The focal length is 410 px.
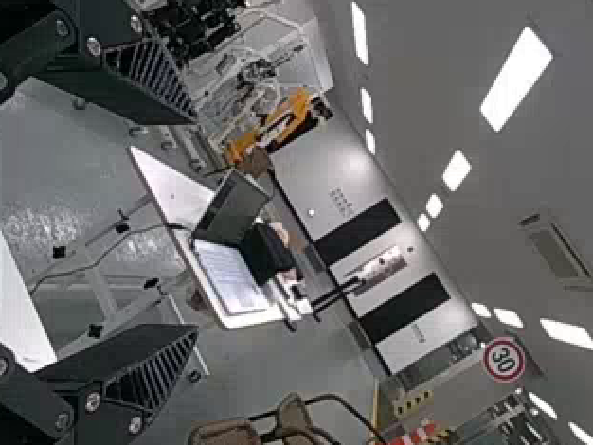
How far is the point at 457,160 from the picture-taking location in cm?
496.1

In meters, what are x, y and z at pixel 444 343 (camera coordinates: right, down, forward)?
(3.644, 2.990, 9.780)

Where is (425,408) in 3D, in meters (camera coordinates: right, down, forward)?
(2.362, 3.404, 7.294)

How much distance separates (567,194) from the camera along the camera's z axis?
10.215ft

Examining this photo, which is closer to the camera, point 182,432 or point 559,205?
point 182,432

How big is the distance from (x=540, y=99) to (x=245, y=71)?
2.84 metres

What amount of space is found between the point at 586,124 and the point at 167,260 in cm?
291.4

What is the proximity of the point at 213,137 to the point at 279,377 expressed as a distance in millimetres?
3566

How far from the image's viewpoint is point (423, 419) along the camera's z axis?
7.25 metres

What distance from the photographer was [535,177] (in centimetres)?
347.0

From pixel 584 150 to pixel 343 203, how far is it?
696.4 centimetres

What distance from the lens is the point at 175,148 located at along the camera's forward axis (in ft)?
14.06

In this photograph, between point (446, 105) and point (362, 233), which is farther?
point (362, 233)

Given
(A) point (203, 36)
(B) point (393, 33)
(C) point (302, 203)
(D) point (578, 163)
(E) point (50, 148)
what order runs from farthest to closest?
1. (C) point (302, 203)
2. (B) point (393, 33)
3. (A) point (203, 36)
4. (D) point (578, 163)
5. (E) point (50, 148)

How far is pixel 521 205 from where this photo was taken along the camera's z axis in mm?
4022

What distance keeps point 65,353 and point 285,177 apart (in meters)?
8.38

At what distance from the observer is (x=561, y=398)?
6571 mm

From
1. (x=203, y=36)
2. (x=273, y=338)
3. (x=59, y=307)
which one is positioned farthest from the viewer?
(x=273, y=338)

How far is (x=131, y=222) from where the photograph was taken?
8.967ft

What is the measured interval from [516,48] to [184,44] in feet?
7.68

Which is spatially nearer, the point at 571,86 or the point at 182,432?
the point at 182,432

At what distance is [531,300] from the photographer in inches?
208.90

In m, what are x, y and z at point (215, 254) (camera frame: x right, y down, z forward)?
(-0.241, 0.097, 1.277)
